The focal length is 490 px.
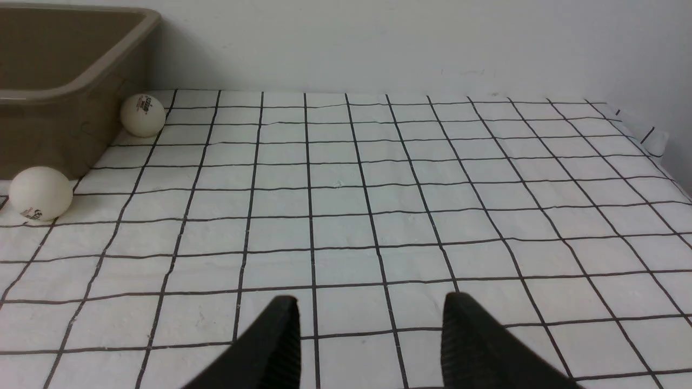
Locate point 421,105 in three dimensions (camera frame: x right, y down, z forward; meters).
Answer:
(0.075, -0.113, 0.562)

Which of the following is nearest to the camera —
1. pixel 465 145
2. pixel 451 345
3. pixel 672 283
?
pixel 451 345

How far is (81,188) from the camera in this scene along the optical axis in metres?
0.410

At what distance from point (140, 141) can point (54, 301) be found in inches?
8.14

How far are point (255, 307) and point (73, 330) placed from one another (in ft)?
0.350

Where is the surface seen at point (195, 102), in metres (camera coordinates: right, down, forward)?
(-0.179, -0.112, 0.546)

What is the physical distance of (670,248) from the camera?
1.258 feet

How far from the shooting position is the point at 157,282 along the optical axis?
32.7 centimetres

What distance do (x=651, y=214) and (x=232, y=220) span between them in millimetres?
347

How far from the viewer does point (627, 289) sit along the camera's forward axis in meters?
0.343

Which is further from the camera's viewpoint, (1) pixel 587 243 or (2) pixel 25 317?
(1) pixel 587 243

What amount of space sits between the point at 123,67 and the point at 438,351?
1.236 feet

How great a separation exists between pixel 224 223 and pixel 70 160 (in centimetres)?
14.3

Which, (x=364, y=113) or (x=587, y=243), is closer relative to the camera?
(x=587, y=243)

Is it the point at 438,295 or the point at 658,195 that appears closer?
the point at 438,295

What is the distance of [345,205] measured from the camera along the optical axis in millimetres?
405

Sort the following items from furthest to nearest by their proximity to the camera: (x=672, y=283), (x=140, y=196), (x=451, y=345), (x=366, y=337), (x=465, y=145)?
(x=465, y=145), (x=140, y=196), (x=672, y=283), (x=366, y=337), (x=451, y=345)

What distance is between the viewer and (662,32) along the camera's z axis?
1.808ft

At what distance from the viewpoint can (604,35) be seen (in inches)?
21.72

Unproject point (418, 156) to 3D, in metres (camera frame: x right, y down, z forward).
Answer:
(0.059, -0.045, 0.471)

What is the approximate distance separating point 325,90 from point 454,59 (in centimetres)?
15.3

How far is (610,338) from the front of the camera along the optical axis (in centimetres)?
30.8

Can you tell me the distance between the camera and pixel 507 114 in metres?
0.553
